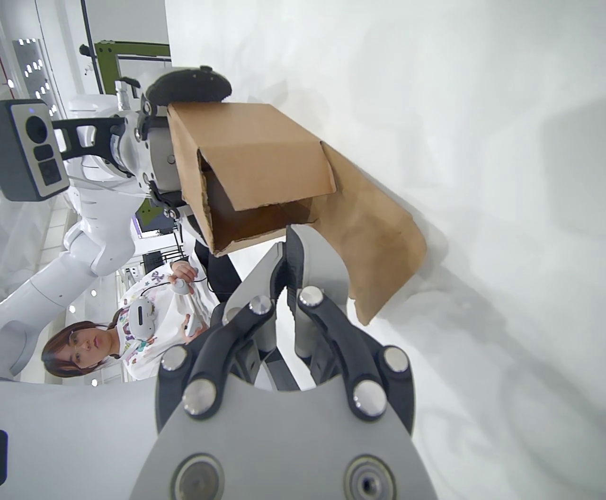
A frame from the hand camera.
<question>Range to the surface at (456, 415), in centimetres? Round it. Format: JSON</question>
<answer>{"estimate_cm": 11}</answer>
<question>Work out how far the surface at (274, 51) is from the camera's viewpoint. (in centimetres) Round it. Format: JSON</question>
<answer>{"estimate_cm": 16}</answer>
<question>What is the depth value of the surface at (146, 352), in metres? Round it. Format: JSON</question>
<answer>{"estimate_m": 0.78}</answer>
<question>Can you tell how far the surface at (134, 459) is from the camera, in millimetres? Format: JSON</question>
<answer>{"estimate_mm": 317}</answer>
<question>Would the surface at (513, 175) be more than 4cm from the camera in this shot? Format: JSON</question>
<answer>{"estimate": true}</answer>
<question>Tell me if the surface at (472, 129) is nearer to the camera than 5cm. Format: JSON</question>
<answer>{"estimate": false}</answer>
